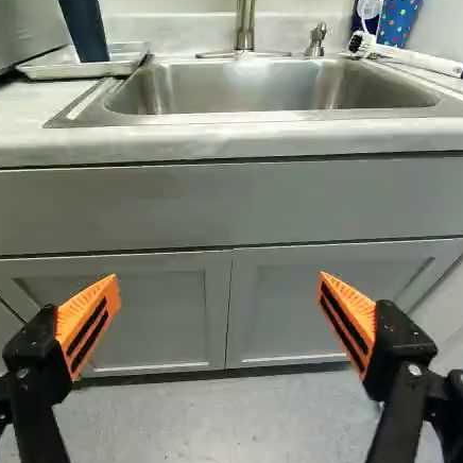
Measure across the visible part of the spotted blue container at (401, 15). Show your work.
Actual span: about 7.7 cm
Endpoints: (382, 12), (414, 18)
Apparent span = sqrt((414 - 382)^2 + (18 - 12)^2) = 33 px
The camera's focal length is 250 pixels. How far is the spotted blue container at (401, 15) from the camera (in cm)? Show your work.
Depth = focal length * actual span / apparent span = 250 * 7.7 / 33 = 58.3 cm
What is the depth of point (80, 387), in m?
0.848
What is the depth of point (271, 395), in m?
0.839
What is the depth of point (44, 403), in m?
0.094
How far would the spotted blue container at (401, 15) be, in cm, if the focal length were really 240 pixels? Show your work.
Depth = focal length * actual span / apparent span = 240 * 7.7 / 33 = 56.0 cm
